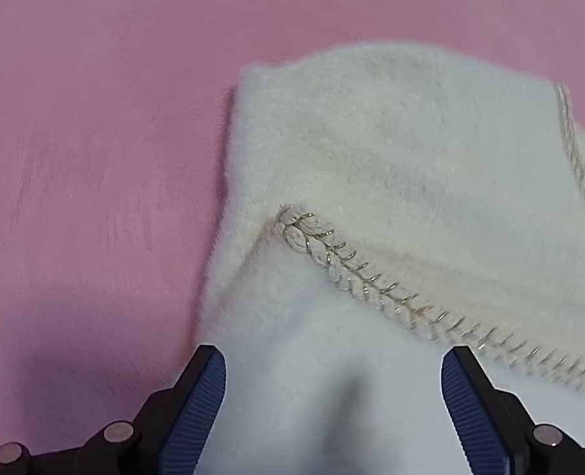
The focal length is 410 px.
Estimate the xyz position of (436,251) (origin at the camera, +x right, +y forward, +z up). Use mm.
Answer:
(68, 184, -7)

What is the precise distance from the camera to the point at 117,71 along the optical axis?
0.179 meters

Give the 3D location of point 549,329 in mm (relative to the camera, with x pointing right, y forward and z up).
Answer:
(137, 182, -49)

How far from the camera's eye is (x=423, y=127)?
0.200 metres

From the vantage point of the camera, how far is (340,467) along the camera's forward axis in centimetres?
15.4

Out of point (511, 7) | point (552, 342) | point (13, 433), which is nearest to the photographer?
point (13, 433)

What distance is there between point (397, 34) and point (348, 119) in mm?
86

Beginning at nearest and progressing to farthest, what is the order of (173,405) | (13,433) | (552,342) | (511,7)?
(173,405) → (13,433) → (552,342) → (511,7)

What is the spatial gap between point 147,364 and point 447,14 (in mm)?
287

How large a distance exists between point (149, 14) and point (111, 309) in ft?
0.520

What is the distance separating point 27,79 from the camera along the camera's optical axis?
17.2 cm

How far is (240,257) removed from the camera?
0.167m

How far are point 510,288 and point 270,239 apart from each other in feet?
0.406

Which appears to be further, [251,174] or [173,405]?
[251,174]

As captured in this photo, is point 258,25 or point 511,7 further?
point 511,7

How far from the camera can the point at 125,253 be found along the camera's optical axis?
16.4cm

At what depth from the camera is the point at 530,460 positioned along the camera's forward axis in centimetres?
6.3

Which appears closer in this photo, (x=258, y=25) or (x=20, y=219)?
(x=20, y=219)

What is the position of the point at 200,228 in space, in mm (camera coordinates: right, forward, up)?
(-40, 172, 4)

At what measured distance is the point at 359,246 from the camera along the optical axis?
0.575 feet

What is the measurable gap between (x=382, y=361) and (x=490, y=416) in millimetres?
91

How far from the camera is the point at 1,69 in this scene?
0.172 metres

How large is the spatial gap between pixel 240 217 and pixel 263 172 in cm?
2.3
